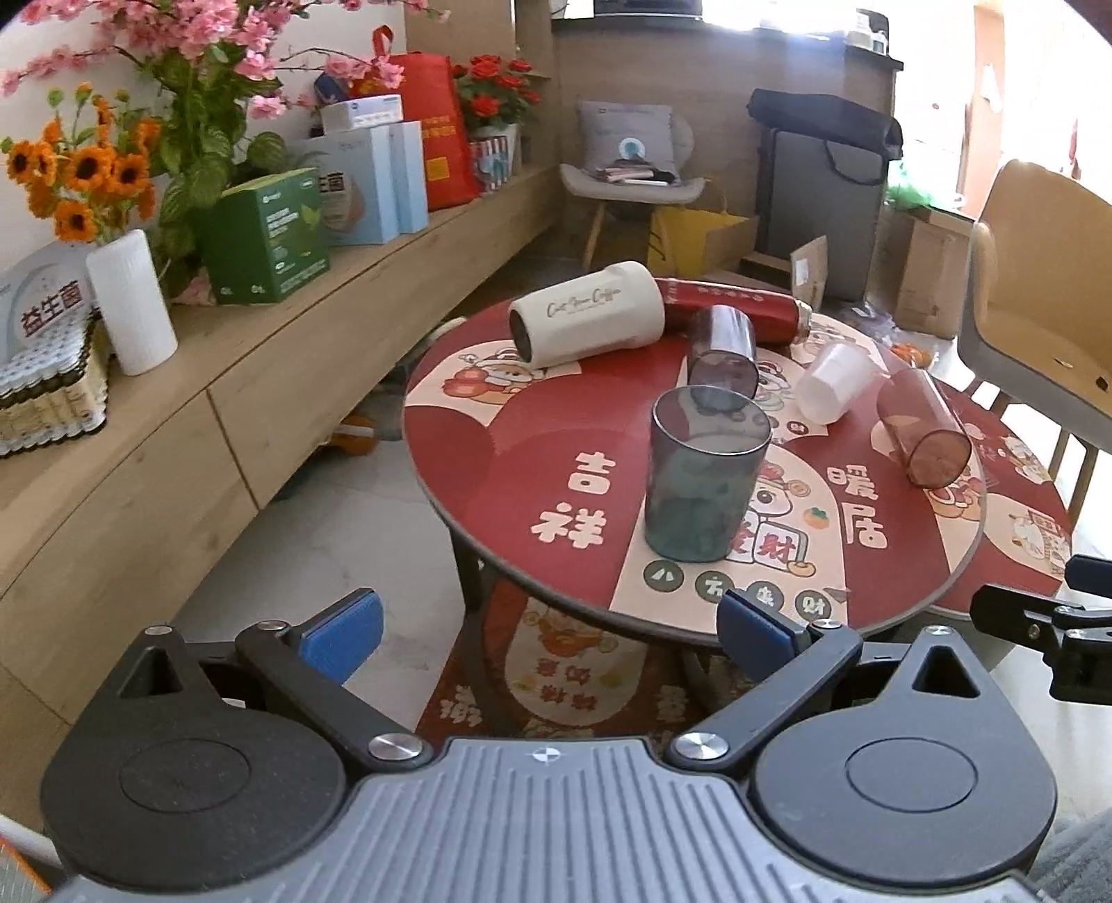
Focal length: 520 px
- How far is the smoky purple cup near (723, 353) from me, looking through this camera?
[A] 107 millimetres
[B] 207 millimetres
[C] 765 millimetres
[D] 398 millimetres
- D
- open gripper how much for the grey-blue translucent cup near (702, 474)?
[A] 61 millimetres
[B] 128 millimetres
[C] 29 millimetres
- A
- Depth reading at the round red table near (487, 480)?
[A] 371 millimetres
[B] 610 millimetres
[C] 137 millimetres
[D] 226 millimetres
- A
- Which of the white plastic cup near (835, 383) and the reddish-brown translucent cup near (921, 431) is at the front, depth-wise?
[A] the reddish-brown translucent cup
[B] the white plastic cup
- A
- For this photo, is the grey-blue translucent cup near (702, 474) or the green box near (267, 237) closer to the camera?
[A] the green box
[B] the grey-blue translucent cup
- B
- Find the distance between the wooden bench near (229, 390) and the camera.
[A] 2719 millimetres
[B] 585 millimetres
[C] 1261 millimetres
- B
